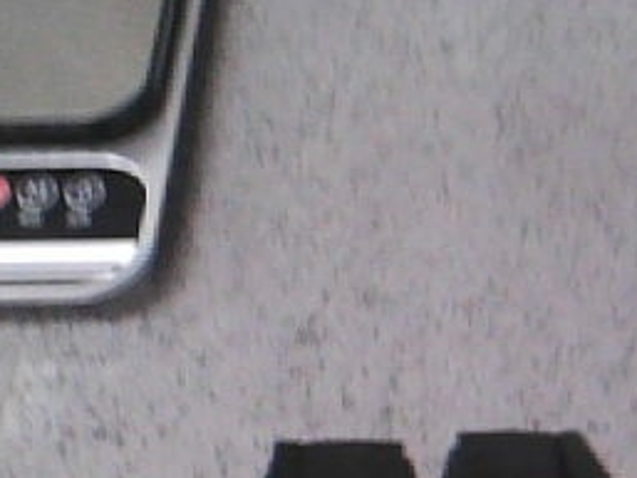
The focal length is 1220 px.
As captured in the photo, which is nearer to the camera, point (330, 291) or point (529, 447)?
point (529, 447)

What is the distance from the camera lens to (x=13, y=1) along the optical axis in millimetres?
420

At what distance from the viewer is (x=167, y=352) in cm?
36.6

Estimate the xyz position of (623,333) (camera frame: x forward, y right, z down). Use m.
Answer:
(0.355, 0.090, 0.028)

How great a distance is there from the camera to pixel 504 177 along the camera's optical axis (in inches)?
15.59

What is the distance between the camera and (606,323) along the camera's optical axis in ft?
1.17

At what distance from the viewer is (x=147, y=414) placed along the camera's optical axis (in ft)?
1.16

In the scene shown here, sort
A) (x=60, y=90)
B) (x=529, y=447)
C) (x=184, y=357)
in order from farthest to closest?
(x=60, y=90)
(x=184, y=357)
(x=529, y=447)

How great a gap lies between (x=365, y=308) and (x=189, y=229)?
66 millimetres

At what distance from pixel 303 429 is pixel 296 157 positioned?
0.10 m

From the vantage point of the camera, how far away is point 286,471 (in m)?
0.10

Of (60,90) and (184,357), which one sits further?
(60,90)

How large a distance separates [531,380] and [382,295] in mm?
53

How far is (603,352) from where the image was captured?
0.35 m

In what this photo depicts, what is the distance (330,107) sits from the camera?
0.42 metres

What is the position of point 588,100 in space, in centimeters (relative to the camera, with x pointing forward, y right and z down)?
(41.4, 9.3, -4.8)

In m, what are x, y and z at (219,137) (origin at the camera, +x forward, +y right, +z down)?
(0.418, -0.034, -0.035)

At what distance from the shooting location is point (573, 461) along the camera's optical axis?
104mm

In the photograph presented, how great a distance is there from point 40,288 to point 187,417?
0.190ft

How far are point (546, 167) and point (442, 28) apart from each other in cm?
7.6

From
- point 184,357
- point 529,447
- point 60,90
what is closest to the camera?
point 529,447

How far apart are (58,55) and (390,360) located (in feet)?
0.49
